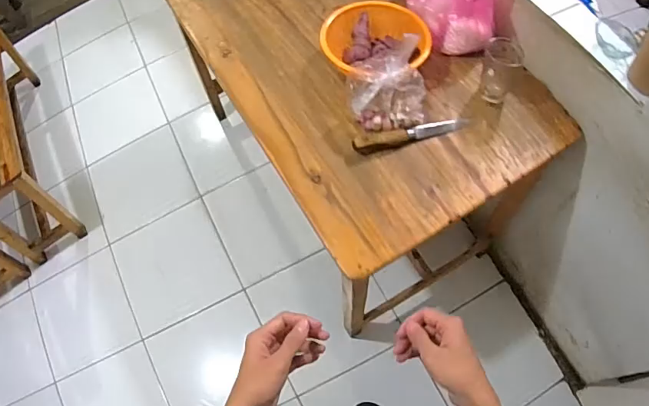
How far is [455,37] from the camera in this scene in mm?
928

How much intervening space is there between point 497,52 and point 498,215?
2.070ft

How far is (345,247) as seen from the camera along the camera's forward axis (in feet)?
2.589

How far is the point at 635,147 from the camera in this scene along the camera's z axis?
0.766 meters

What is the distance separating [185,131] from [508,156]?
1.311 metres

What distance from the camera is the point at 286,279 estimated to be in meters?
1.476

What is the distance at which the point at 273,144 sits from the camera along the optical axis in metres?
0.896

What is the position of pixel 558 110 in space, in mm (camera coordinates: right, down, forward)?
(483, -196, 878)

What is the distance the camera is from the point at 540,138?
84.8 centimetres

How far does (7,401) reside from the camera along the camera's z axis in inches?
50.25

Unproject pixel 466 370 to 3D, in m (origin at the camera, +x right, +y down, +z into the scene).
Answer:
(0.152, 0.175, 0.460)

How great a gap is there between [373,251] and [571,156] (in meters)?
0.536

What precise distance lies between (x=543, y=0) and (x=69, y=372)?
171.6cm

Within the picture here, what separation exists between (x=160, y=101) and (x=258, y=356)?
1614 mm

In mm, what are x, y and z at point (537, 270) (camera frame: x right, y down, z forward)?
(642, 192, 1303)

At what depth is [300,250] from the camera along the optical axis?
59.65 inches

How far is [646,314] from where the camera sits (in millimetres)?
891
